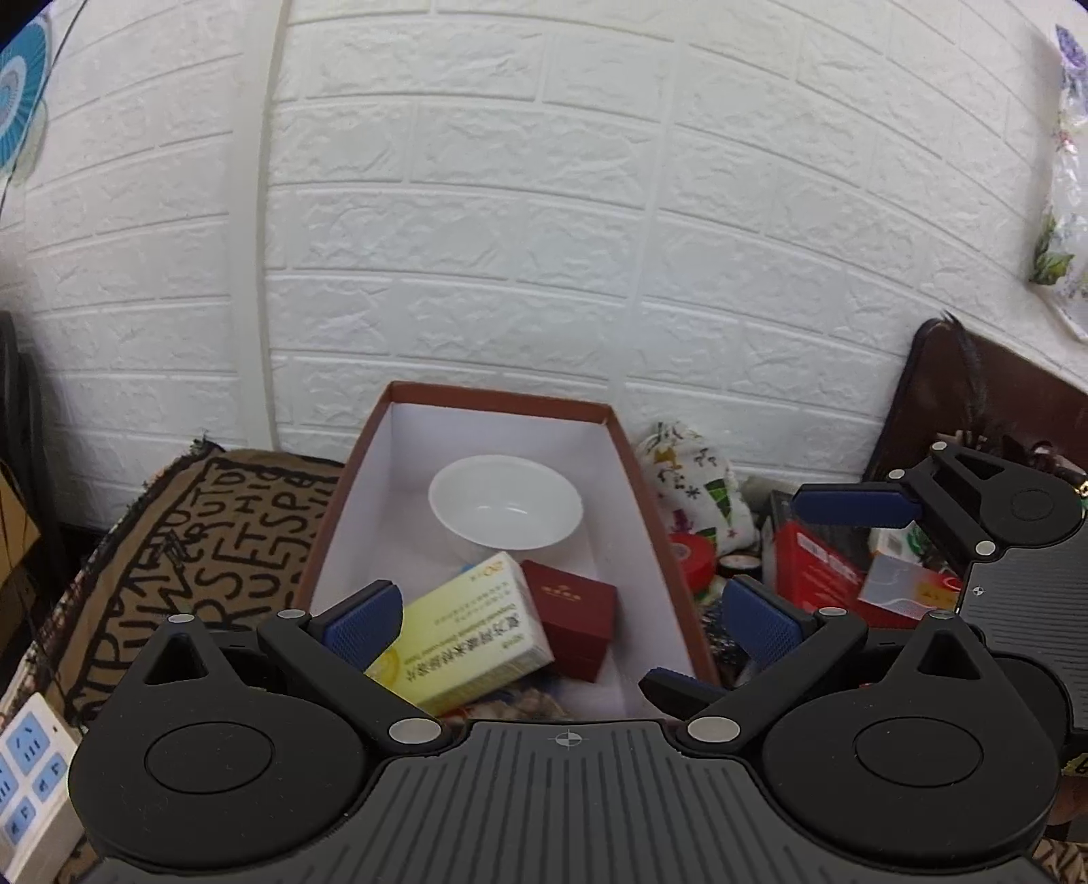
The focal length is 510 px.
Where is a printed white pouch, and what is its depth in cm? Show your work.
Location: (694, 477)
Edges: (666, 420), (724, 555)
Apparent size = √((724 - 666)² + (555 - 420)²) = 147 px
Real size ≈ 13.5 cm
Distance from the camera = focal length × real size / apparent size = 510 × 13.5 / 147 = 46.8 cm
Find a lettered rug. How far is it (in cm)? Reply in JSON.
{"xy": [225, 538], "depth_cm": 34.3}
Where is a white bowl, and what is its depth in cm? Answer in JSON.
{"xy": [507, 504], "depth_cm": 42.6}
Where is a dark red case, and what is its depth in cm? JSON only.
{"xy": [575, 613], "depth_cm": 29.1}
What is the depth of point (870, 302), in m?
0.42
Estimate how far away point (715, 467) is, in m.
0.45
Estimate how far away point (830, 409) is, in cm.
48.5
